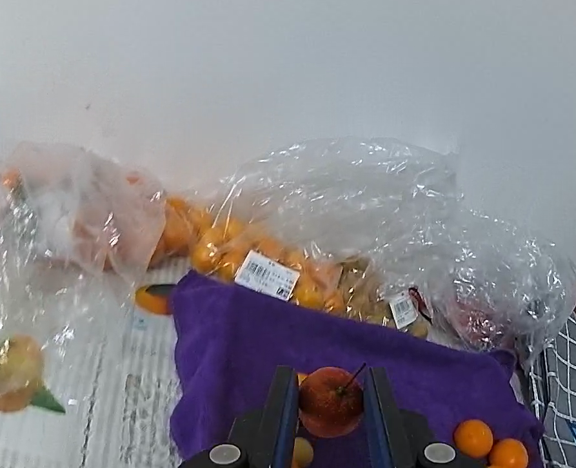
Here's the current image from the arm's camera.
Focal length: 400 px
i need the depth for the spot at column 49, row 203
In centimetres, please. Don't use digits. Twenty-eight centimetres
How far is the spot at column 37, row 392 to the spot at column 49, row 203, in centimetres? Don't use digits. Fifteen centimetres
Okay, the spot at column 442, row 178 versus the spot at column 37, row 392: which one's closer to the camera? The spot at column 37, row 392
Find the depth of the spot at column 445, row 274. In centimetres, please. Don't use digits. Forty-five centimetres
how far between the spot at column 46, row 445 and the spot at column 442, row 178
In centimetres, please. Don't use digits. Forty-nine centimetres
